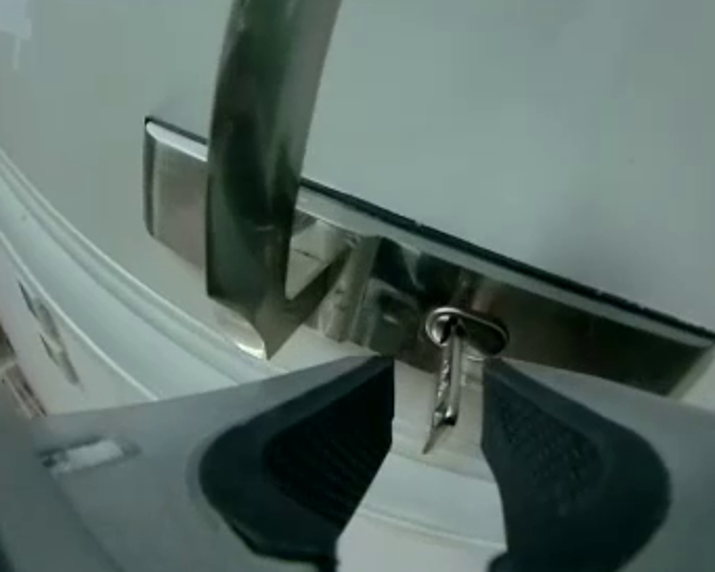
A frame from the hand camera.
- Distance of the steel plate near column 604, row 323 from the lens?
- 106 millimetres
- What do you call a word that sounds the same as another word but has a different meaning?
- It is called a homophone.
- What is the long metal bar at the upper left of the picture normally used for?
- It is a handle, used for opening and closing a door.
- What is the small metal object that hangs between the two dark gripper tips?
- A key in a lock
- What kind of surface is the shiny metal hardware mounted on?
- A smooth, pale door-like panel
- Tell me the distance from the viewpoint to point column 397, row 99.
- 98 millimetres
